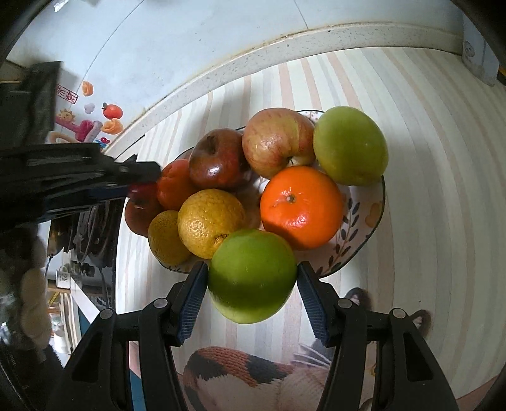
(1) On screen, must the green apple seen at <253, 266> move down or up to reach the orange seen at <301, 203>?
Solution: up
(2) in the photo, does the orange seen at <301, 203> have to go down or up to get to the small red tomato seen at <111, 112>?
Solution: up
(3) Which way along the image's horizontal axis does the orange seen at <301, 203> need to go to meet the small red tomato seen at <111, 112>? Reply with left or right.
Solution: left
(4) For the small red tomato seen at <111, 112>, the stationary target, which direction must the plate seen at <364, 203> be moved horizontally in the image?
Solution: left
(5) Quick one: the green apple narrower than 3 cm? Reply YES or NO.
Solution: NO
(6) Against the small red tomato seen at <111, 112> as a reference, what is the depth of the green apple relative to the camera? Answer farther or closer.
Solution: closer
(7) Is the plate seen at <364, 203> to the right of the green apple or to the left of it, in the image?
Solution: right
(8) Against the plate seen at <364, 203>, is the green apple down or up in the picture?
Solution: down
